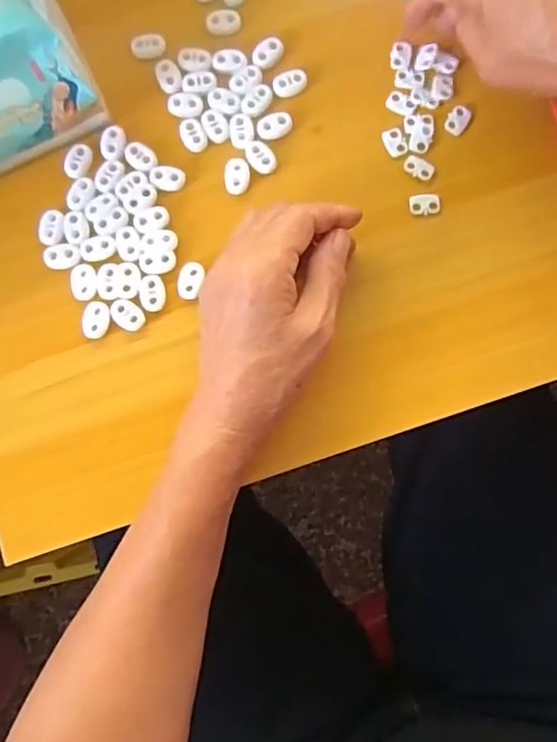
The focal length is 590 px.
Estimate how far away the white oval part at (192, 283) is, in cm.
36.3
